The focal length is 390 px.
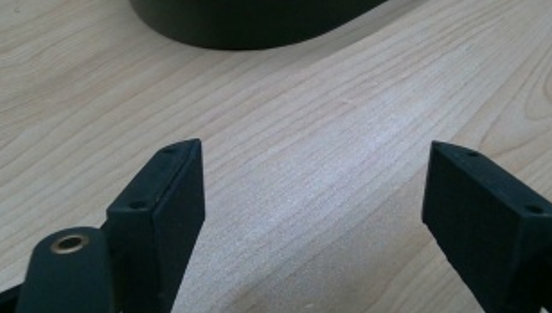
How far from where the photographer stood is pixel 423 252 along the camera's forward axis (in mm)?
128

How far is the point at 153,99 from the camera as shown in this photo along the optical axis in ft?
0.570

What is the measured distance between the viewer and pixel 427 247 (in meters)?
0.129

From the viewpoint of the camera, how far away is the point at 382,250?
130 millimetres

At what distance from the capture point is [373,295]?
12.2 cm

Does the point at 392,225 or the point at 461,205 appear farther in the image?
the point at 392,225

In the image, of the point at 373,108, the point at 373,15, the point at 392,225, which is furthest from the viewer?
the point at 373,15

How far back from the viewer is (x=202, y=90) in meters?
0.175

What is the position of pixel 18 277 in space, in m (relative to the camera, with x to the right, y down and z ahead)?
(-0.087, 0.041, 0.132)

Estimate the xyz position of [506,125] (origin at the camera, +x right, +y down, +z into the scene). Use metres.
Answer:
(0.092, -0.013, 0.155)

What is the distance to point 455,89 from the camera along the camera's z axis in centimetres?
16.7

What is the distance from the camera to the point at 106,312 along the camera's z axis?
51 mm

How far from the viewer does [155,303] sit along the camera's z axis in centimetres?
7.2

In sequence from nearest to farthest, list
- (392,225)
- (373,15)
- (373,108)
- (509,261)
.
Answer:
1. (509,261)
2. (392,225)
3. (373,108)
4. (373,15)

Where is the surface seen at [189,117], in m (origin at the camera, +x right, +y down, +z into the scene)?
(-0.037, -0.017, 0.167)

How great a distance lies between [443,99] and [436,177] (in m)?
0.083

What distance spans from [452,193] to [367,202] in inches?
2.13

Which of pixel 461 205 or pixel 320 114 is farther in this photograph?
pixel 320 114

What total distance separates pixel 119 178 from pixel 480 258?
0.126 metres

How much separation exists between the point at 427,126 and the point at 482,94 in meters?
0.031

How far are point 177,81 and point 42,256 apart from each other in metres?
0.127

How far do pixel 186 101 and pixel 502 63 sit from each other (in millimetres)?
143

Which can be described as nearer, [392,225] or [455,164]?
[455,164]
